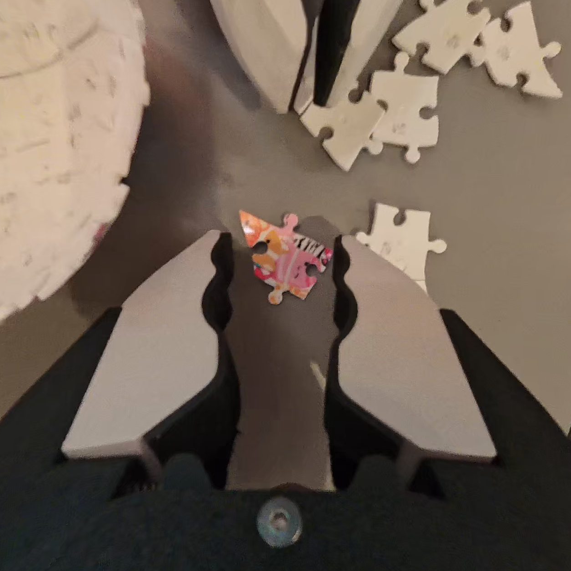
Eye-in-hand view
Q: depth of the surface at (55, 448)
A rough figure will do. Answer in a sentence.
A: Relative to the camera, the surface at (55, 448) sits at a depth of 6 cm.
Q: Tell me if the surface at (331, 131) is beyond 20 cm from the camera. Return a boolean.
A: False
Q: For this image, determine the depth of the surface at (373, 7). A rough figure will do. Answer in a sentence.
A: From the lens, the surface at (373, 7) is about 9 cm away.
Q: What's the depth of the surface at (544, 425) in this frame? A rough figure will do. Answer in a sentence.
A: In this image, the depth of the surface at (544, 425) is roughly 7 cm.
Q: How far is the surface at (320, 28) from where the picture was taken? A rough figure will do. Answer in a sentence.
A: The camera sees the surface at (320, 28) at a depth of 10 cm.
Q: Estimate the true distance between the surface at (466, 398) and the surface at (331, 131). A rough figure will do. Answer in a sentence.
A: The vector from the surface at (466, 398) to the surface at (331, 131) has a length of 11 cm.
